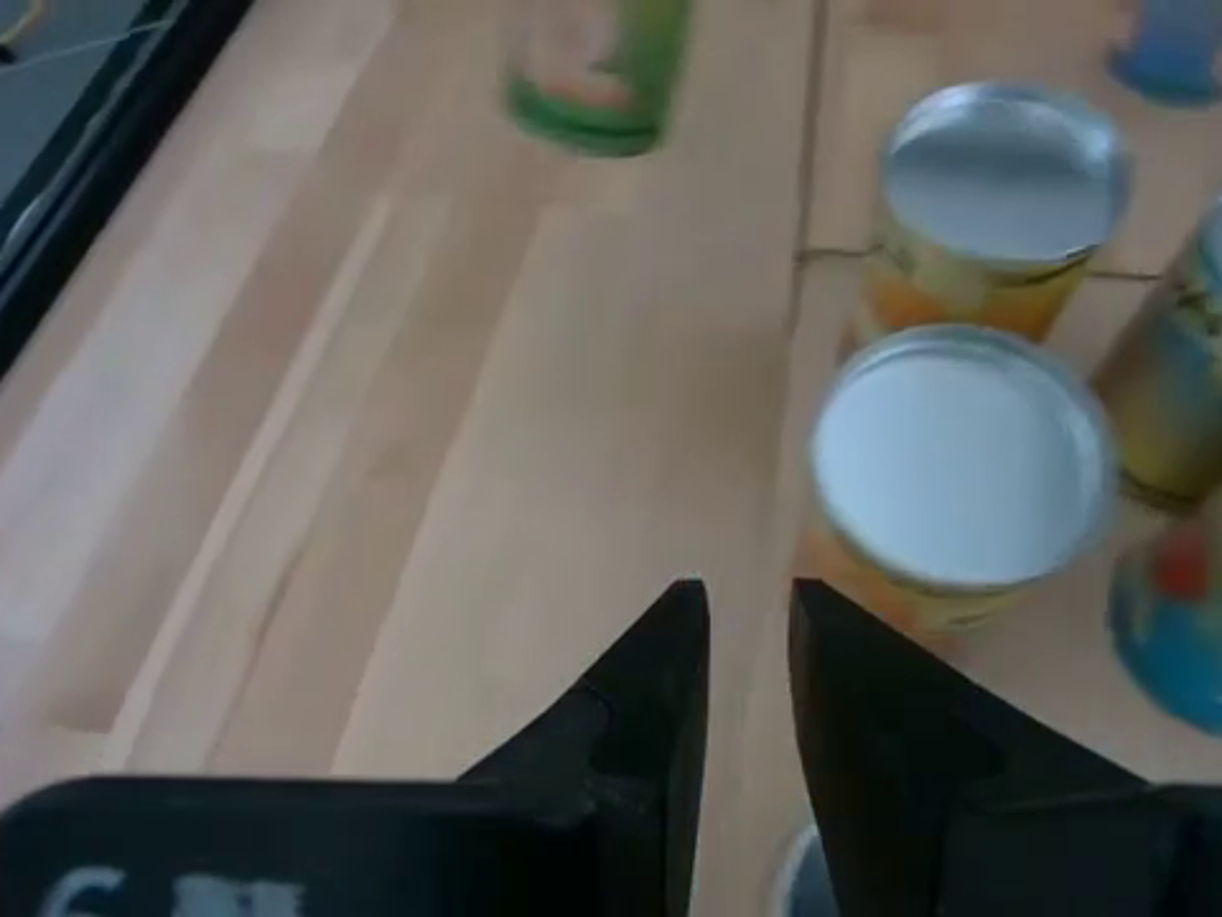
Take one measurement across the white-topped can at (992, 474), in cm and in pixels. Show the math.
Physical span: about 6.8 cm
Endpoints: (815, 488), (1114, 466)
Span in the image = sqrt((1114 - 815)^2 + (488 - 466)^2) = 300 px
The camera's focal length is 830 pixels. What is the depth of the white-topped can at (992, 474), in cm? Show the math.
Depth = focal length * physical span / span in the image = 830 * 6.8 / 300 = 18.8 cm
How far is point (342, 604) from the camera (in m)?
0.337
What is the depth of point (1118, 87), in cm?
43.2
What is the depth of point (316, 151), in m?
0.460
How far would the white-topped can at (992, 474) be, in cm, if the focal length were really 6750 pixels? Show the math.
Depth = focal length * physical span / span in the image = 6750 * 6.8 / 300 = 153.0 cm
